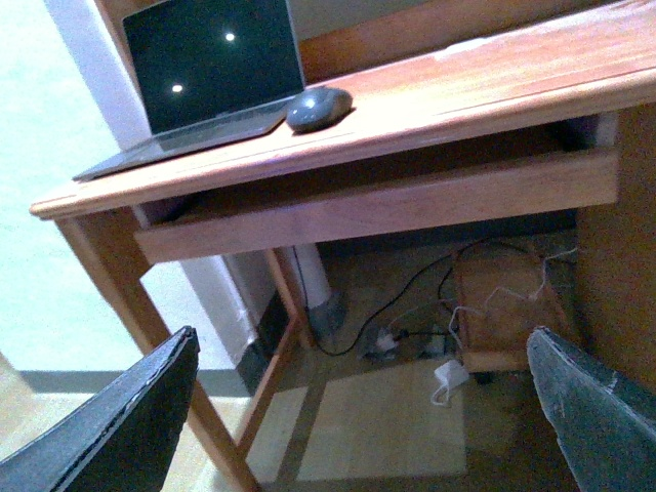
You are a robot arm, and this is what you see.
(1) What distance is the spot at (x=437, y=194) from the camera at? (in m) Roughly is fine. Tell me briefly.
Solution: Roughly 0.37 m.
(2) How far from the power strip @ (x=410, y=339) is the white adapter @ (x=448, y=378)? (in m) Roughly is fine. Tell me briefly.
Solution: ~0.20 m
(3) Does the white adapter @ (x=448, y=378) or the power strip @ (x=410, y=339) sit farther from the camera? Answer in a sentence.
Solution: The power strip is deeper.
(4) Guess how far the spot at (x=353, y=439) is from the lens. (in m) Roughly is fine. Tell me briefly.
Solution: Looks like 1.01 m.
(5) Give me the range from the camera to the spot at (x=520, y=113). (in m) Roughly is fine. Answer in a sentence.
Solution: The spot at (x=520, y=113) sits about 0.33 m away.
(6) For this image, determine the depth of the spot at (x=517, y=94). (in m) Roughly is fine. Tell me briefly.
Solution: About 0.34 m from the camera.
